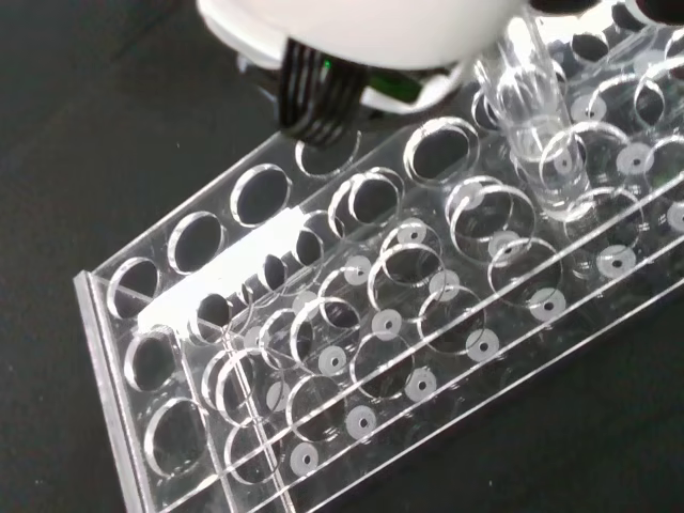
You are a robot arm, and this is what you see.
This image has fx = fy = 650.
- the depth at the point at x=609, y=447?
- 18.5 centimeters.
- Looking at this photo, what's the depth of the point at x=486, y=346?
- 20.9 centimeters.
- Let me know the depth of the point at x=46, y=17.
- 40.0 centimeters.
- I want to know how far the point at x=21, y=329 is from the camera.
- 31.2 centimeters.
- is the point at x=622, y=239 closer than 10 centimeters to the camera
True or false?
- False.
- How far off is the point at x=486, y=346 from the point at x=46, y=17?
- 34.4 centimeters.
